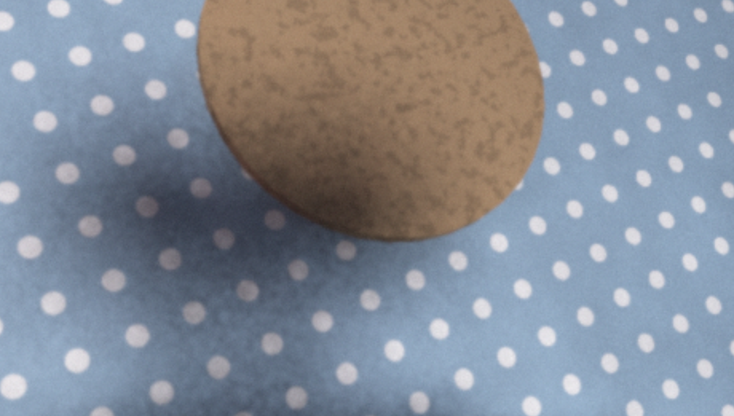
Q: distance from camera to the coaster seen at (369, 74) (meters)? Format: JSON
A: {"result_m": 0.184}
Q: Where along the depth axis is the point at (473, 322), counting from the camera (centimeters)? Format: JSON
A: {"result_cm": 17.6}
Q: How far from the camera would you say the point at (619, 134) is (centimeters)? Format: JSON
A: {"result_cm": 21.1}
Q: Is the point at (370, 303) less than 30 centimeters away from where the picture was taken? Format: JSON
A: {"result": true}
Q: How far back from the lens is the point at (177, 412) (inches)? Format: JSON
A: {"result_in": 5.7}
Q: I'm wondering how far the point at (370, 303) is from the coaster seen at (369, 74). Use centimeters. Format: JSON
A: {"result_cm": 5.7}
